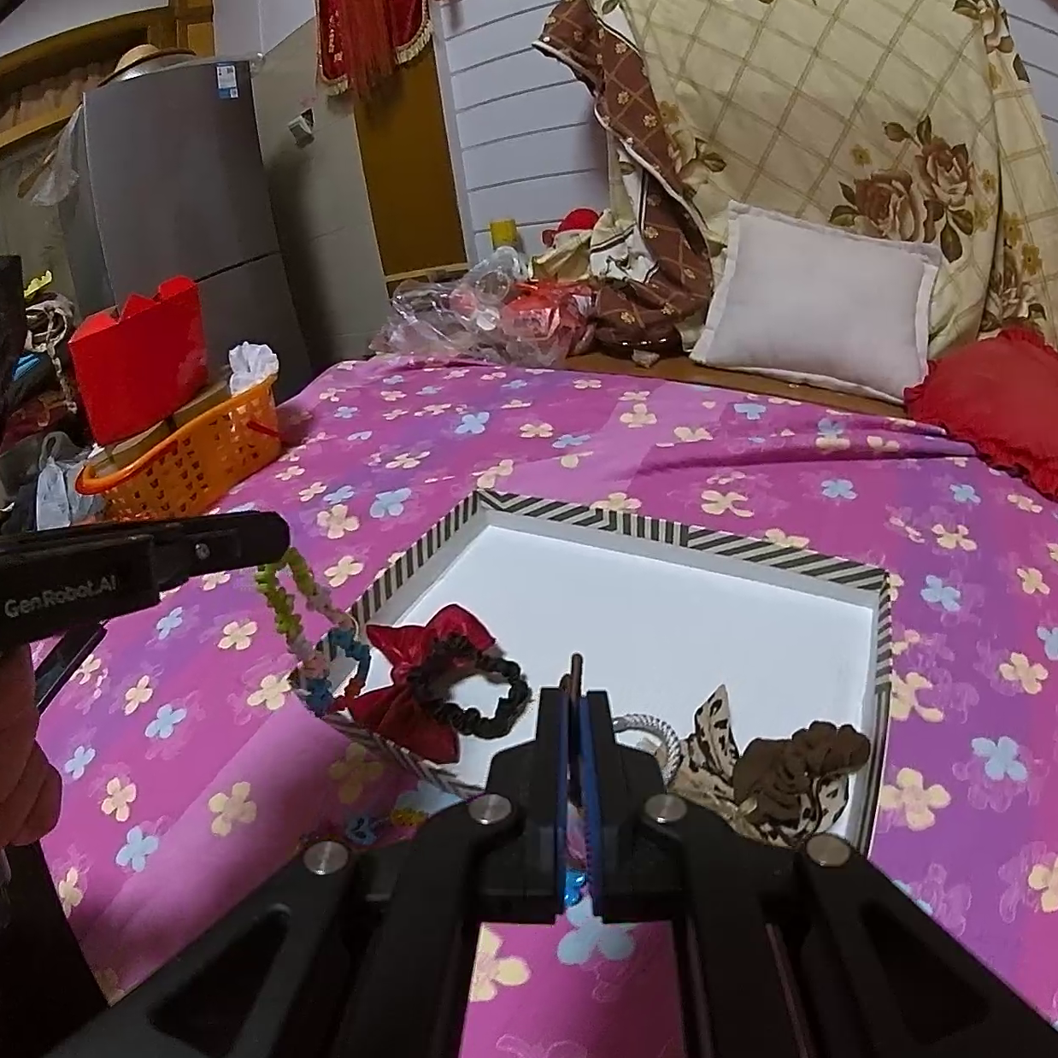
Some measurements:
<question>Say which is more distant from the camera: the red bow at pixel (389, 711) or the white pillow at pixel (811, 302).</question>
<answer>The white pillow</answer>
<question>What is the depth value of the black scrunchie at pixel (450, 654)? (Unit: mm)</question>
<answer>303 mm</answer>
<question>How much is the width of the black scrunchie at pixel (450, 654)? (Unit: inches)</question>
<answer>2.5 in</answer>
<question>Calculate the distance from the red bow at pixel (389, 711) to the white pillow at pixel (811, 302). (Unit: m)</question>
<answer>0.854 m</answer>
